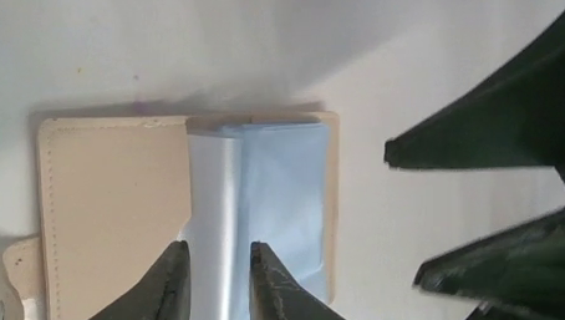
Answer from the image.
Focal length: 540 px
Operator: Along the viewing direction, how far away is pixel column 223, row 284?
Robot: Roughly 229 mm from the viewpoint.
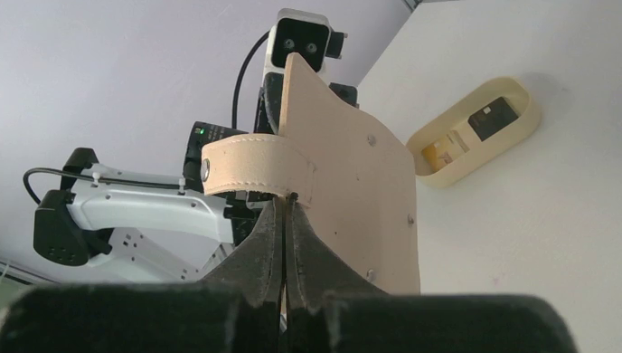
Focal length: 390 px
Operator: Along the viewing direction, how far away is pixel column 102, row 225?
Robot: Roughly 423 mm from the viewpoint.
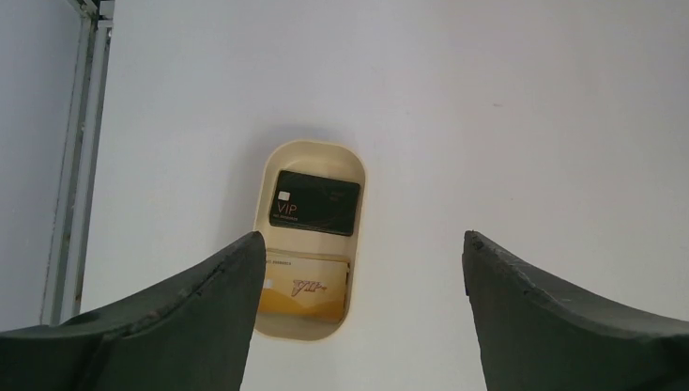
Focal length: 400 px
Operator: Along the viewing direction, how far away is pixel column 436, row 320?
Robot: Roughly 399 mm from the viewpoint.
